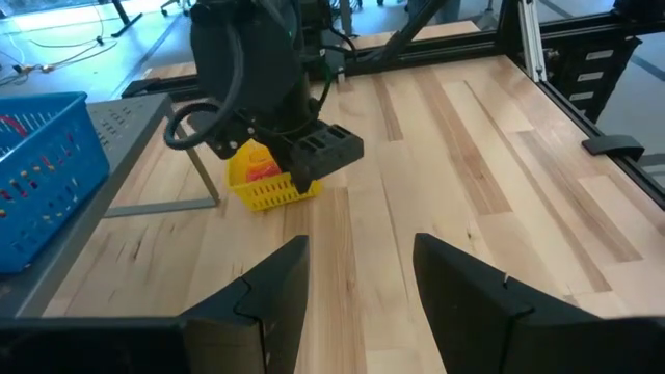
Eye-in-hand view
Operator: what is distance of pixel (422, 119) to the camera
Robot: 51.1 cm
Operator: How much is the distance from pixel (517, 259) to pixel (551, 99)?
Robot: 31.4 cm
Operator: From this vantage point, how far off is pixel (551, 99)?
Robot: 50.7 cm
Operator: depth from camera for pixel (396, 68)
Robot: 63.7 cm
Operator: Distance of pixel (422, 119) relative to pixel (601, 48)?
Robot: 40.4 cm
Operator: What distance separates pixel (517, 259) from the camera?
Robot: 32.5 cm
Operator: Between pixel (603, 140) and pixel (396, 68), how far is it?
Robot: 35.5 cm
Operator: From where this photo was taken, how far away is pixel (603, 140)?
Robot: 41.5 cm
